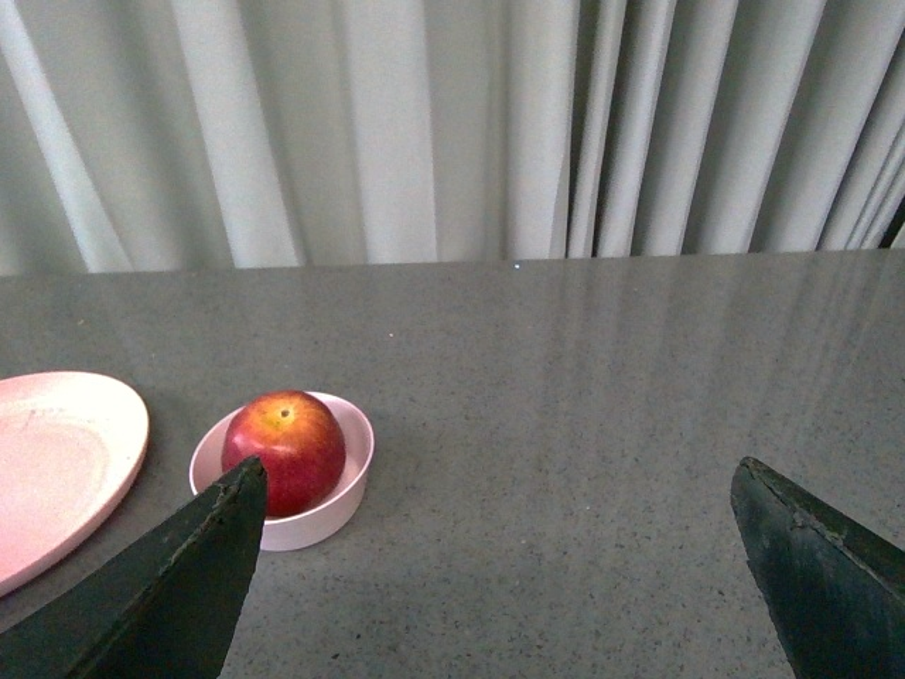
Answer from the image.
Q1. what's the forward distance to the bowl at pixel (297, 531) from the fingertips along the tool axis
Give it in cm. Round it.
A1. Approximately 17 centimetres.

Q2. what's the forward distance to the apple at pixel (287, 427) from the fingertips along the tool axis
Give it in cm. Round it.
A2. Approximately 21 centimetres.

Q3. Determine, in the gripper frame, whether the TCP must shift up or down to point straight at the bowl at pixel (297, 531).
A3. In gripper coordinates, pointing straight at the bowl at pixel (297, 531) requires the gripper to move down.

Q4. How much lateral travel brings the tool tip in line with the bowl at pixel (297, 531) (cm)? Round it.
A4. Maybe 11 centimetres left.

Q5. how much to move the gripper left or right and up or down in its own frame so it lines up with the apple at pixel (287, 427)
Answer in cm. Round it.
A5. To center the apple at pixel (287, 427) on the tool axis, the gripper moves 11 centimetres left and 15 centimetres down.

